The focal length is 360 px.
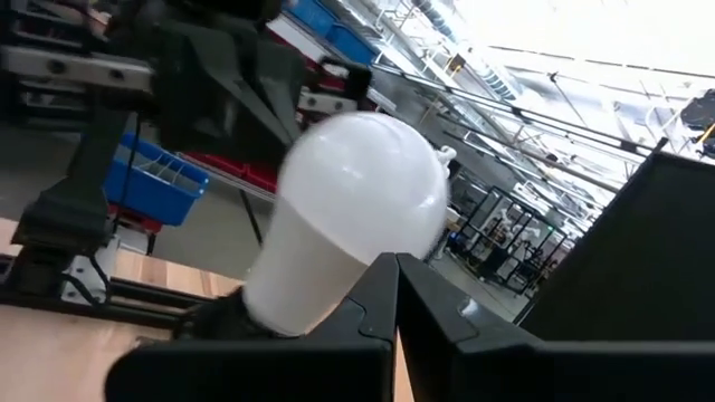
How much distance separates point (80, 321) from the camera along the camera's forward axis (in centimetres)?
48.5

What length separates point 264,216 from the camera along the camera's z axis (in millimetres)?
3548

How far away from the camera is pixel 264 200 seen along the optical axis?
3.843 meters

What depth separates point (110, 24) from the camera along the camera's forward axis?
0.169m

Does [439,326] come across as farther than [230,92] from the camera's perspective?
No

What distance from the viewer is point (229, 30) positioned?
0.592 feet

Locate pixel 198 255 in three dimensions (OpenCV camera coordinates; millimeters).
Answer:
(-1053, 344, 2349)

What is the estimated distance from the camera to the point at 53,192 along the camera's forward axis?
0.439 meters

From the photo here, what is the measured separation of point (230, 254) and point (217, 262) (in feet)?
0.665

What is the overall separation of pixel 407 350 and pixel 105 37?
191mm

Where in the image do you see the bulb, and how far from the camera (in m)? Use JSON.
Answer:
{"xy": [349, 220], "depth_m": 0.119}

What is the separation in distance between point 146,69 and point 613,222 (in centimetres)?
134.2

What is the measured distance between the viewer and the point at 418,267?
0.092 meters

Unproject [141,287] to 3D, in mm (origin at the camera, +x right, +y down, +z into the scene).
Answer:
(-353, 138, 579)

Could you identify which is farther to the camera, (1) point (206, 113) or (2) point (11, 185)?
(2) point (11, 185)

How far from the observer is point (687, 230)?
0.984 m

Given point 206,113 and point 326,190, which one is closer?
point 326,190

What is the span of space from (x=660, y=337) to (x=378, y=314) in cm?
119.1
